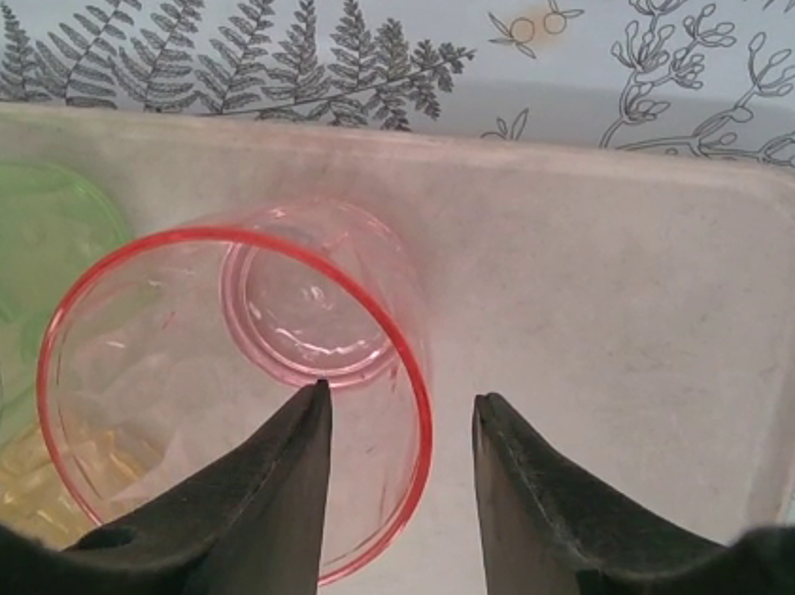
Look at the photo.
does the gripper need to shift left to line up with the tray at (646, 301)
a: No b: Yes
a: No
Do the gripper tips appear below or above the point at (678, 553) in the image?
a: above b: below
a: above
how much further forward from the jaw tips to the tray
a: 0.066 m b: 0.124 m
a: 0.066 m
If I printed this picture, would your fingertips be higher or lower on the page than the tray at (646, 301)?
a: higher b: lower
b: lower
